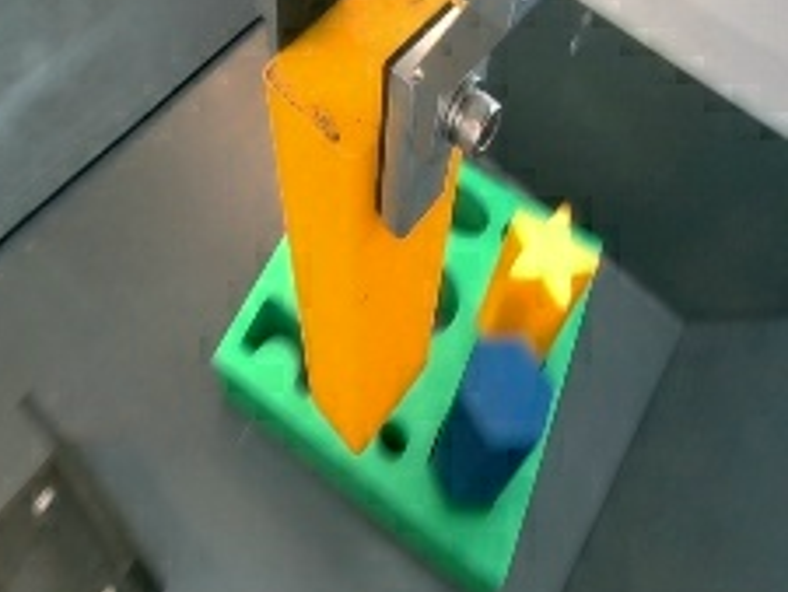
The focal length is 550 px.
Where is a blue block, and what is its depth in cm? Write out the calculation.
Position in the image: (502, 404)
Edge pixels: (463, 506), (524, 349)
Size in the image = sqrt((524 - 463)^2 + (506 - 349)^2) = 168 px
True size: about 9.5 cm
Distance = focal length * true size / size in the image = 550 * 9.5 / 168 = 31.1 cm
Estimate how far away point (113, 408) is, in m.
0.44
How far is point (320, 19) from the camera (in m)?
0.14
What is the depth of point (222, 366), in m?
0.40
